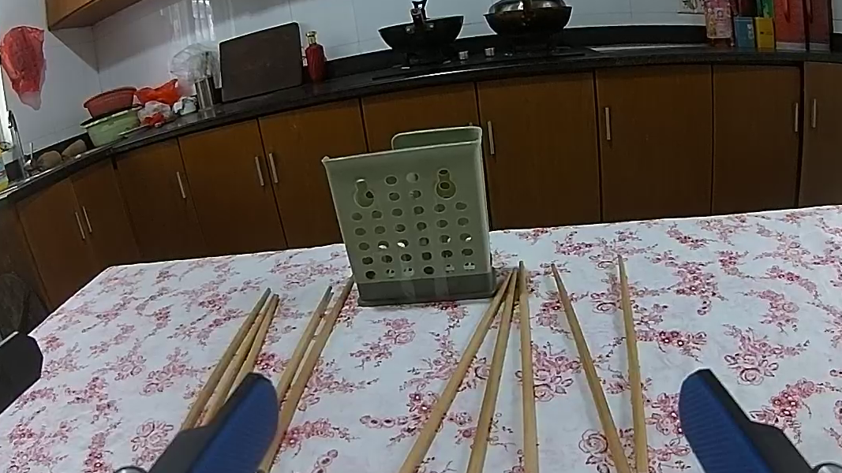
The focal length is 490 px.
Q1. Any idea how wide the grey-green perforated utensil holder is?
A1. 5.1 inches

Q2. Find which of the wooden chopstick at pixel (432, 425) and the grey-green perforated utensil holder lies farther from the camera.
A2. the grey-green perforated utensil holder

